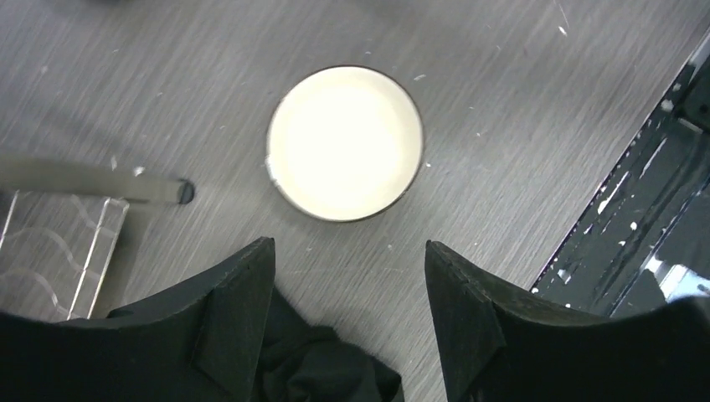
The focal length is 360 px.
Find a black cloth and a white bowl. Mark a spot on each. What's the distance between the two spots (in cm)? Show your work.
Black cloth: at (322, 373), depth ≈ 26.0 cm
White bowl: at (345, 142), depth ≈ 25.3 cm
Offset across the image ≈ 16.6 cm
Depth offset = 26.0 - 25.3 = 0.7 cm
Total distance = √(offset across the image² + depth offset²) = √(16.6² + 0.7²) = 16.6 cm
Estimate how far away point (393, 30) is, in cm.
31.5
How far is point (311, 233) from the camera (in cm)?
31.9
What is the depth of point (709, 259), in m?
0.282
